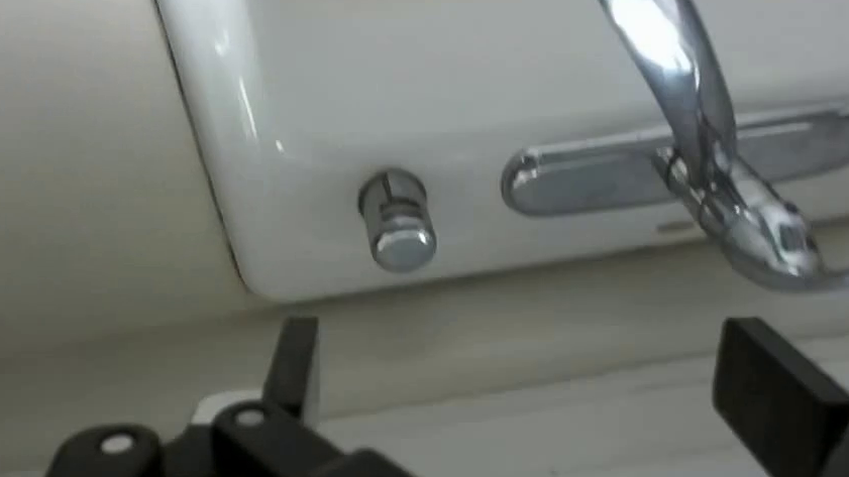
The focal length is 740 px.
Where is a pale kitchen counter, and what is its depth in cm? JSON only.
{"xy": [33, 151], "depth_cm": 43.6}
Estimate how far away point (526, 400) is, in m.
0.501
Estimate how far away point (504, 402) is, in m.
0.501
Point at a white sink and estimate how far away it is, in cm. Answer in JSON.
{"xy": [437, 1], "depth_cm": 40.9}
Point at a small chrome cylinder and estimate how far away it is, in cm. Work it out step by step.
Location: (399, 222)
Edge pixels: (384, 169), (409, 272)
Apparent span = √((409 − 384)² + (272 − 169)²) = 106 px
True span ≈ 6.9 cm
Distance = focal length × true span / apparent span = 740 × 6.9 / 106 = 48.2 cm
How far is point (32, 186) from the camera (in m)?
0.450
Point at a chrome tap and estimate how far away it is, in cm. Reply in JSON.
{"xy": [701, 133], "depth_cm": 35.0}
